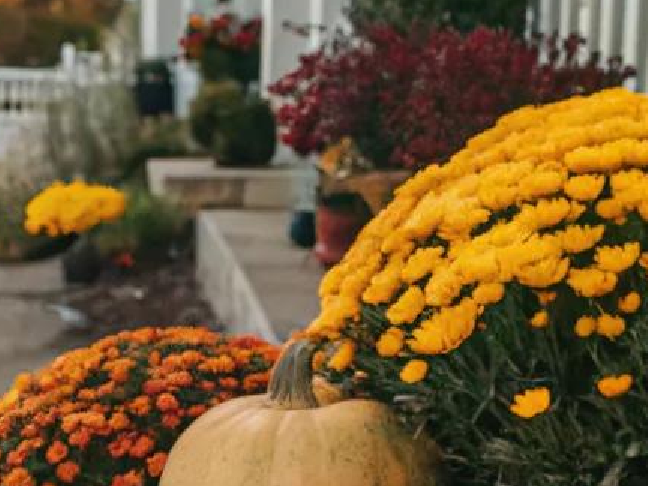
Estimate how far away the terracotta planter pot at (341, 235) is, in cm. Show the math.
Edge pixels: (361, 198), (319, 264)
Physical size ≈ 23.5 cm
Size in the image = sqrt((361 - 319)^2 + (264 - 198)^2) = 78 px
Focal length ≈ 1470 px
Distance = focal length * physical size / size in the image = 1470 * 23.5 / 78 = 442.9 cm
